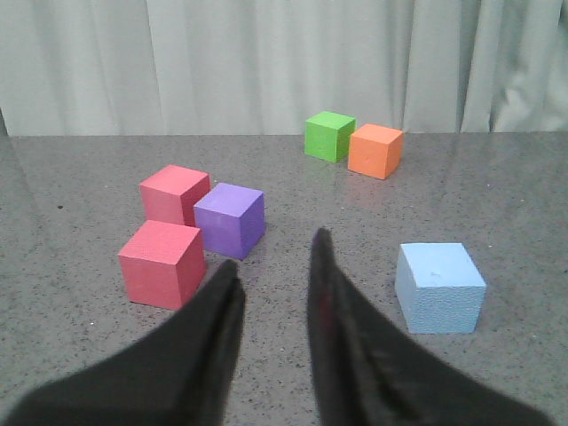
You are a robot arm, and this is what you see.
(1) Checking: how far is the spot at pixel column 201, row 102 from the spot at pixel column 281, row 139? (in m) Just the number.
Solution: 0.159
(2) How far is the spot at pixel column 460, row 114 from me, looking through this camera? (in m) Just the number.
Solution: 0.803
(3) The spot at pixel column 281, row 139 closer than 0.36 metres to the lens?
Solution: No
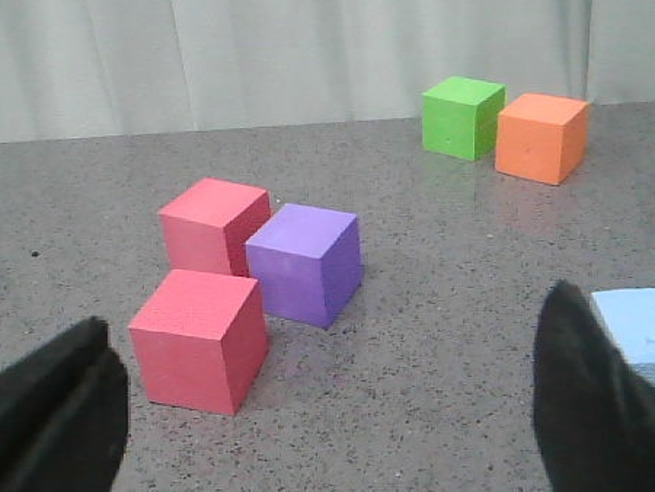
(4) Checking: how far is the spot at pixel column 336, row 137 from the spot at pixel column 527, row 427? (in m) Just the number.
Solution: 0.437
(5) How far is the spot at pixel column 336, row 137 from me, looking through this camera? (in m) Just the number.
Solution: 0.775
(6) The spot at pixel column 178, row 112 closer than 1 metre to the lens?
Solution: Yes
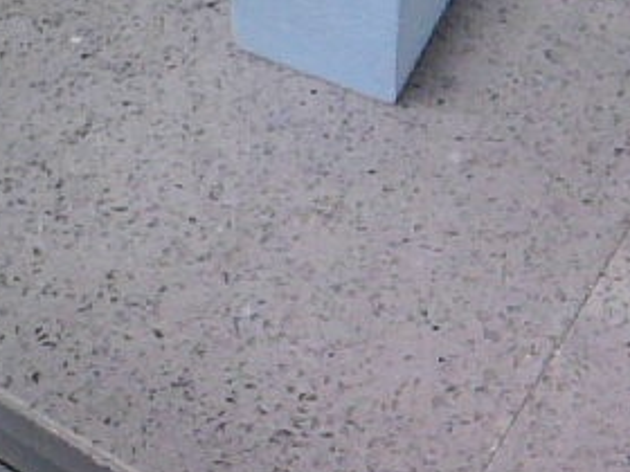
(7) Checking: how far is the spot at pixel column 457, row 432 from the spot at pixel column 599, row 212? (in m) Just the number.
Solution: 0.091
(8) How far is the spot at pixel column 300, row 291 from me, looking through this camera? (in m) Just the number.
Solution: 0.340
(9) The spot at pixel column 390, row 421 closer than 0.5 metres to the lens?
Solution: Yes
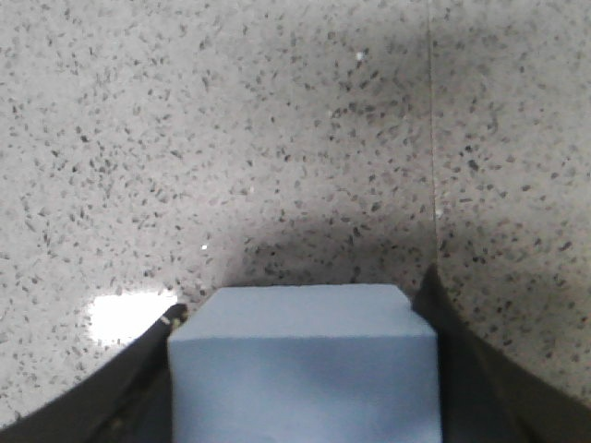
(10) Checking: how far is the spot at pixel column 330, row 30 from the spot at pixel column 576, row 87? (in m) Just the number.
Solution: 0.083
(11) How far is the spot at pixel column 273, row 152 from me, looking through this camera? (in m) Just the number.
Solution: 0.155
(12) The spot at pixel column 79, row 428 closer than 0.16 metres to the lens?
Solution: Yes
